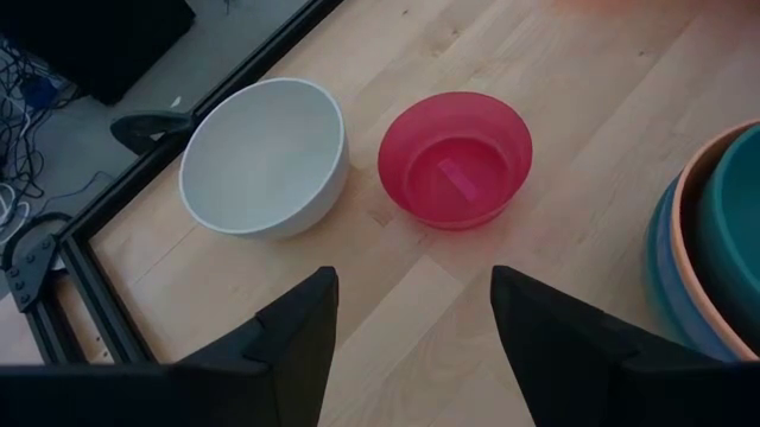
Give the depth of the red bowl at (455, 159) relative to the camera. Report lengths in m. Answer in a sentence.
The depth of the red bowl at (455, 159) is 0.343 m.
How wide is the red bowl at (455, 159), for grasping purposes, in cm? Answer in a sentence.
To grasp the red bowl at (455, 159), the gripper must open about 11.5 cm.
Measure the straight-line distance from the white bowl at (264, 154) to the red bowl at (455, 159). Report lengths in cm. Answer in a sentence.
The 3D distance between the white bowl at (264, 154) and the red bowl at (455, 159) comes to 18.8 cm.
